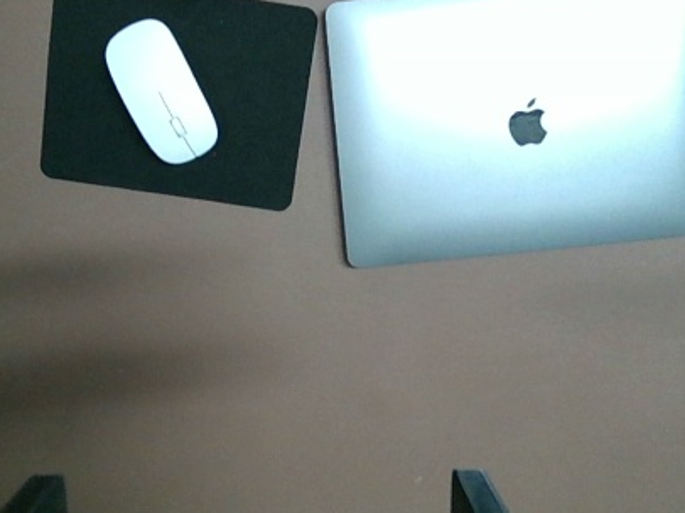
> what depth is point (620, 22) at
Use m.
0.518 meters.
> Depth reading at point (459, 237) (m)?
The camera is 0.543 meters from point (459, 237).
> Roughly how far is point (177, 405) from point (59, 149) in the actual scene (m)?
roughly 0.237 meters
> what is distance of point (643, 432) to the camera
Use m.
About 0.596 meters from the camera.
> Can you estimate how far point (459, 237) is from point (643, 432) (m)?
About 0.247 meters.
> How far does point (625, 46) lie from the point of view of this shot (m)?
It's about 0.521 meters away.
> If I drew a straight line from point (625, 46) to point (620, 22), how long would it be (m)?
approx 0.019 meters
